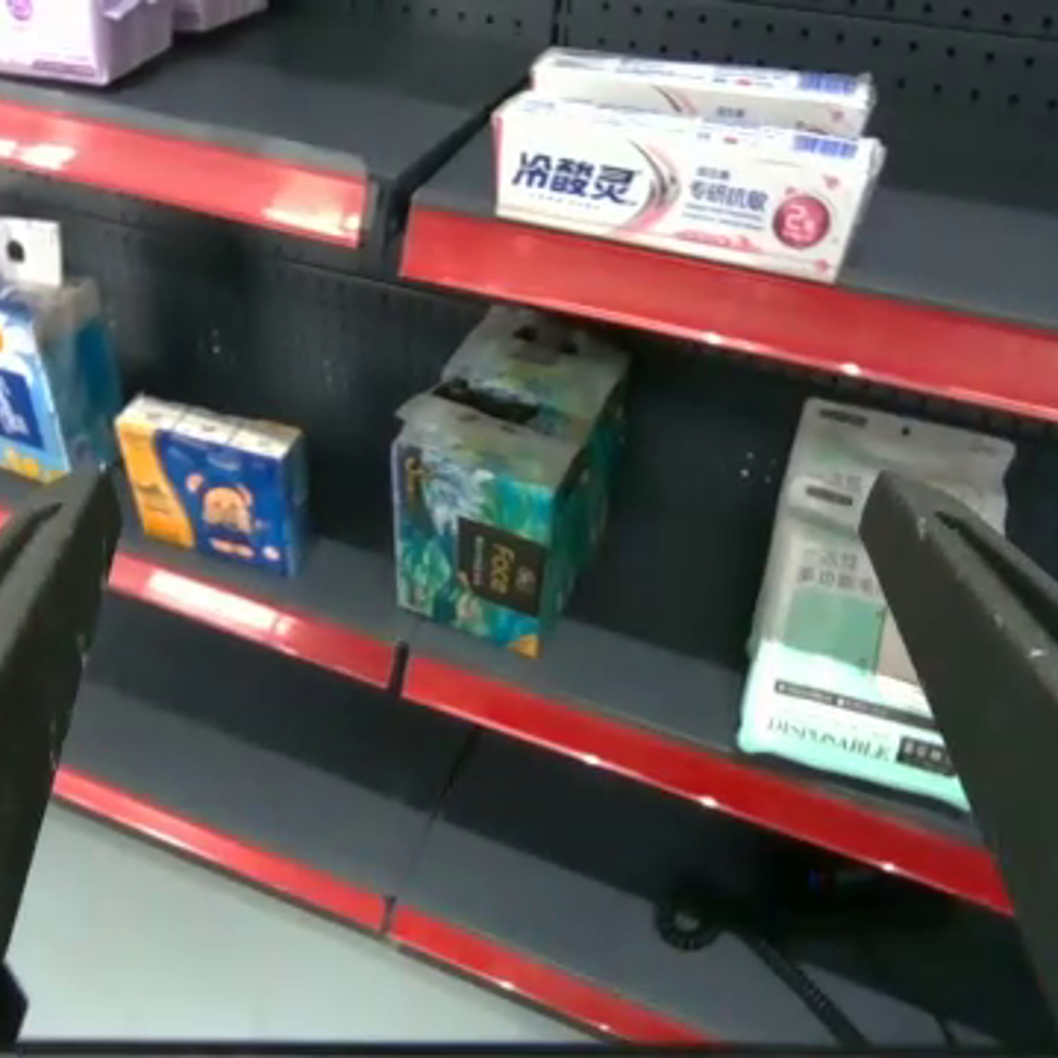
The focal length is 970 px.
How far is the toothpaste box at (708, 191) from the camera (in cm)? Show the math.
Real size ≈ 18.4 cm
Opposite edges: (497, 164), (858, 211)
Size in the image = √((858 - 497)² + (211 - 164)²) = 364 px
Depth = focal length × real size / size in the image = 970 × 18.4 / 364 = 49.0 cm
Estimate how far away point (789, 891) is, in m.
1.014
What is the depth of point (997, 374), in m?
0.469
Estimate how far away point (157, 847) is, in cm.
114.3
